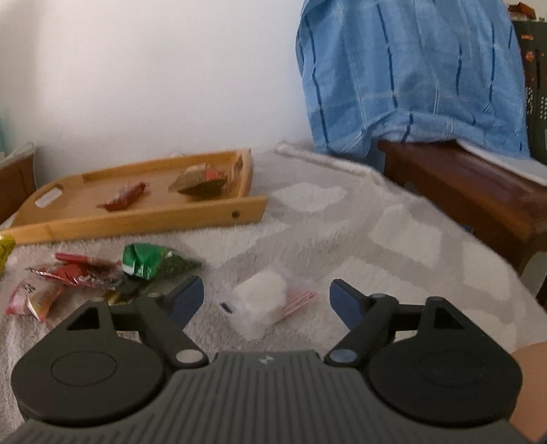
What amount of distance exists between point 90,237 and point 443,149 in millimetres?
632

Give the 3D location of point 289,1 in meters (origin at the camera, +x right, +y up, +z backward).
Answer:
(0.045, 0.556, -0.490)

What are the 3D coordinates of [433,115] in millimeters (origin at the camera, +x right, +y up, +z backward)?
(349, 229, -459)

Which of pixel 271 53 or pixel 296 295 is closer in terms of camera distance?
pixel 296 295

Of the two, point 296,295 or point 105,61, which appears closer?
point 296,295

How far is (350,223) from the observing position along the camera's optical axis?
0.844 ft

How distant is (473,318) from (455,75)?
56.6 cm

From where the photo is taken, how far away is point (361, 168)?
41.3 centimetres

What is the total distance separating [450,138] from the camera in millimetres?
476

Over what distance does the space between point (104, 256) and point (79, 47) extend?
67.4cm

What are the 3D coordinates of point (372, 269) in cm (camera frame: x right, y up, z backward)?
(8.1, -3.9, -20.2)

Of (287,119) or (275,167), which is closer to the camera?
(275,167)

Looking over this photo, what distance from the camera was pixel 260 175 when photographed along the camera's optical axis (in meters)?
0.415

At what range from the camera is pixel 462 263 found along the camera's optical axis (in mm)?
205

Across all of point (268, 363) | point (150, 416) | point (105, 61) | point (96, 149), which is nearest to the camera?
point (150, 416)

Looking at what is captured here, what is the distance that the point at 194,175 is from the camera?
27.4 cm

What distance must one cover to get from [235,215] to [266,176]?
6.88 inches

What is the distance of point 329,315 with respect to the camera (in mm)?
164

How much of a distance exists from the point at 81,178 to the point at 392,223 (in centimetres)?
54.1

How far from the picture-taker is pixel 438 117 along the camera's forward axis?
45.4 centimetres

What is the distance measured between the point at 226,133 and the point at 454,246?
0.581 meters

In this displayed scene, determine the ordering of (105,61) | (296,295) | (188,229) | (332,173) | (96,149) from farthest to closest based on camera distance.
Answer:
(96,149) > (105,61) > (332,173) > (188,229) > (296,295)

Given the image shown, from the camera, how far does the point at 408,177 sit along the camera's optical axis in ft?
1.591
